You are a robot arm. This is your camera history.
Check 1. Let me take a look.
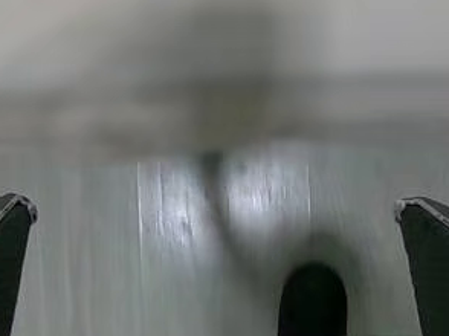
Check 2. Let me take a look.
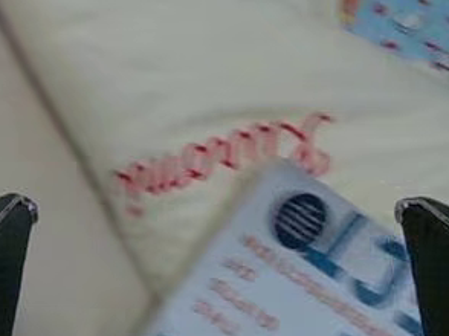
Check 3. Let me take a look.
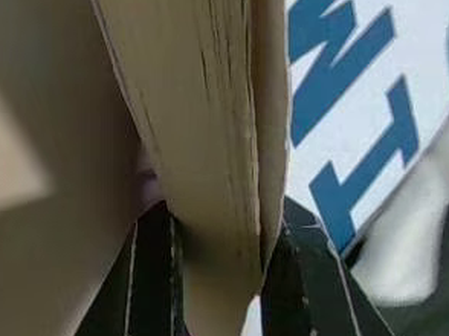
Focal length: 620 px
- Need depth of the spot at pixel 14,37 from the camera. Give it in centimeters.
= 9.3
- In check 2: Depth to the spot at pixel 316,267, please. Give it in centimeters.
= 36.1
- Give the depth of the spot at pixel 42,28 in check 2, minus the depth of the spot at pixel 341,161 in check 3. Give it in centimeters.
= 28.8
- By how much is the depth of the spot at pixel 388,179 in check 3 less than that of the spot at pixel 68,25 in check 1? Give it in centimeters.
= 9.3
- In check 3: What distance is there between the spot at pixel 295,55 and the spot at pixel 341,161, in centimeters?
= 2.8
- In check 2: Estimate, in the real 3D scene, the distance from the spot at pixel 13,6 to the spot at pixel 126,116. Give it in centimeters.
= 12.2
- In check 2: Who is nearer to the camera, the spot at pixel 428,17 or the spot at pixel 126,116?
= spot at pixel 126,116
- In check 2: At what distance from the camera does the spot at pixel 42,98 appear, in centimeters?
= 44.5
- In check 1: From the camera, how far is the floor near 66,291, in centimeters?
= 72.4
